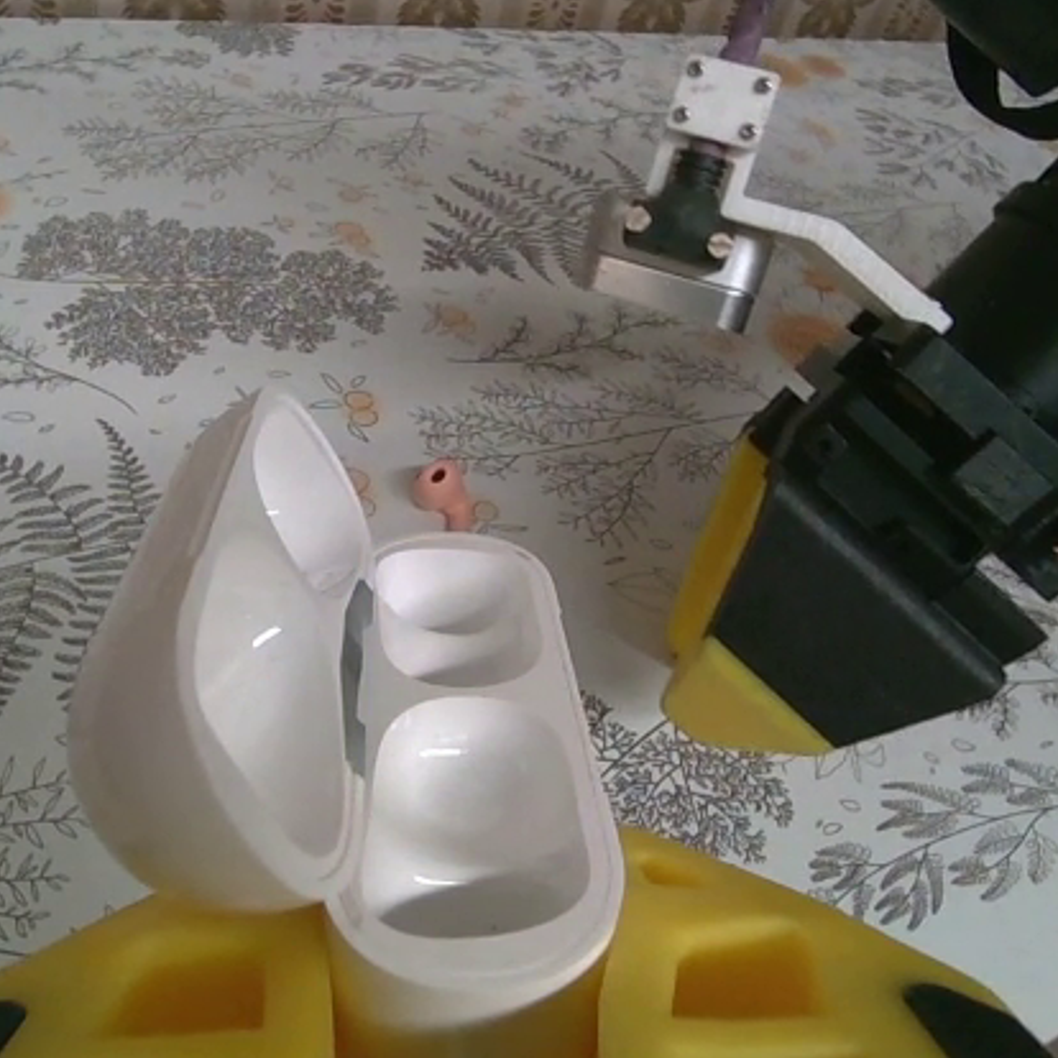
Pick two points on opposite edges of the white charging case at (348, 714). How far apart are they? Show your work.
Physical size ≈ 4.1 cm
Endpoints: (121, 584), (622, 872)
Size in the image = √((622 - 121)² + (872 - 584)²) = 578 px
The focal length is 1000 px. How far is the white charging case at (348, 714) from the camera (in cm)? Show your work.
Depth = focal length × physical size / size in the image = 1000 × 4.1 / 578 = 7.1 cm
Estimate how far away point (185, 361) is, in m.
0.327
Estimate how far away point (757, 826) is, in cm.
25.8
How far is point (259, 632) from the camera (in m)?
0.074
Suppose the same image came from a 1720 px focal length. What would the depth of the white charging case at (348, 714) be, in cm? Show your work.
Depth = focal length × physical size / size in the image = 1720 × 4.1 / 578 = 12.2 cm
